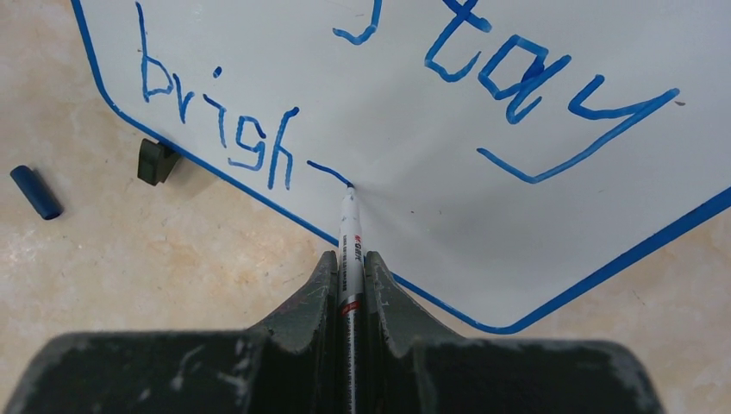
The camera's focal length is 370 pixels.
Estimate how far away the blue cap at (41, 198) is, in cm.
25.8
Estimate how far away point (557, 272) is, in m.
0.174
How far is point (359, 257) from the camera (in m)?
0.129
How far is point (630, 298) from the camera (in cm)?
24.9
